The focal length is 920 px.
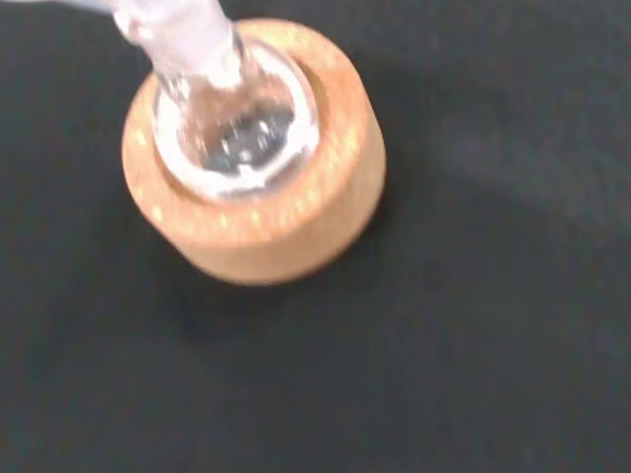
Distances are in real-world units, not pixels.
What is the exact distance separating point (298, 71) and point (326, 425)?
106 mm

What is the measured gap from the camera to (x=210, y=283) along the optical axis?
0.987ft

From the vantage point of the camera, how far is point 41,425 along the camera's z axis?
0.969 ft

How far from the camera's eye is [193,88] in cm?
25.7

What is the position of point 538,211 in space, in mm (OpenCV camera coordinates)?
(69, -8, 283)

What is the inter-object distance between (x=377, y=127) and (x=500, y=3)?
72mm

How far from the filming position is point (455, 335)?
27.4 centimetres

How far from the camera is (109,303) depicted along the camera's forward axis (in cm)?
30.7

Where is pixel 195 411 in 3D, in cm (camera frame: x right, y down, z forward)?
(-3.7, 5.4, 28.4)

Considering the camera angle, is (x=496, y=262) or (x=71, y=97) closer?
(x=496, y=262)

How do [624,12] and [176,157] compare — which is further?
[624,12]

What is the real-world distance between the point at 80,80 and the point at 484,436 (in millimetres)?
199

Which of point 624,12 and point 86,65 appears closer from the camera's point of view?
point 624,12

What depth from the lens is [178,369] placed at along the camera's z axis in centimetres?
29.1

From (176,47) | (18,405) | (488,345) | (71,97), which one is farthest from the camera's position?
(71,97)

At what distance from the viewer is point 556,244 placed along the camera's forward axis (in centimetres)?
27.7

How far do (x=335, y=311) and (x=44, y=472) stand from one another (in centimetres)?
10.1

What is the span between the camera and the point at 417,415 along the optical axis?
0.875ft

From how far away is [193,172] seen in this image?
273mm

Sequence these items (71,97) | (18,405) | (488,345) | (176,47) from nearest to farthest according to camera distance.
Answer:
(176,47)
(488,345)
(18,405)
(71,97)

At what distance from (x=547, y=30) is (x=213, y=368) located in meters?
0.158

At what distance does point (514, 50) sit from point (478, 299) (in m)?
0.090

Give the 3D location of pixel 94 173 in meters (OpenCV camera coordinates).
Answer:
(-0.078, -0.022, 0.330)
